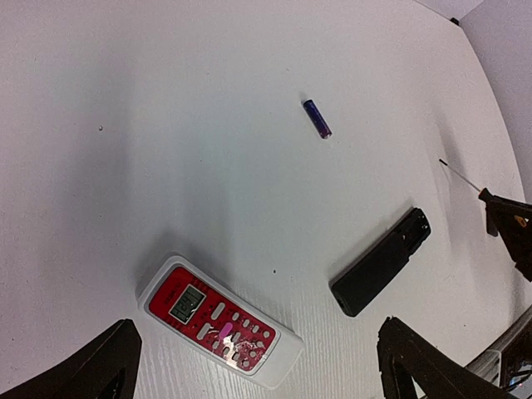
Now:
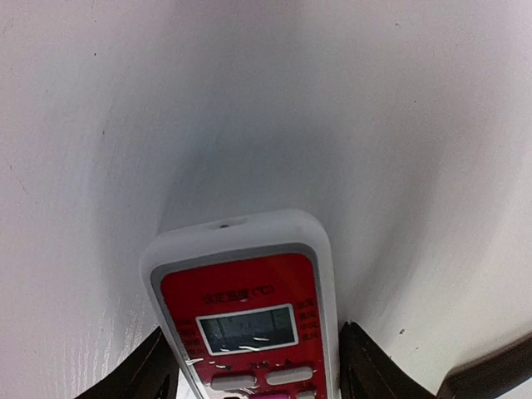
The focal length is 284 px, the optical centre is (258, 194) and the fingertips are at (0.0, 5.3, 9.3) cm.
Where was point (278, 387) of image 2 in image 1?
[220, 319]
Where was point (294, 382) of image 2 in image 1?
[222, 312]
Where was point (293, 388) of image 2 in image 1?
[226, 316]
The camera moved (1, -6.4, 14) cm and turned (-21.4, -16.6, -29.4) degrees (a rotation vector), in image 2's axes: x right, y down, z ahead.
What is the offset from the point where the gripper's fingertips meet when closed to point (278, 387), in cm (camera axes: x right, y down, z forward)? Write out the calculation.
In image 1: (220, 319)
Lens distortion: too large to triangulate
Depth ~ 7.8 cm
Right of the camera ~ 0.7 cm
Down from the camera ~ 6.3 cm
From the fingertips = (right, down, depth) - fingertips = (0.7, 6.3, 7.8) - (0.0, 5.3, 9.3) = (0.7, 1.0, -1.5) cm
Between the fingers? yes
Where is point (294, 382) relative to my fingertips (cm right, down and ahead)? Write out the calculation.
In image 1: (222, 312)
Lens distortion: too large to triangulate
Depth ~ 7.8 cm
Right of the camera ~ 1.2 cm
Down from the camera ~ 6.1 cm
From the fingertips = (right, down, depth) - fingertips = (1.2, 6.1, 7.8) - (0.0, 5.3, 9.3) = (1.2, 0.8, -1.5) cm
Between the fingers? yes
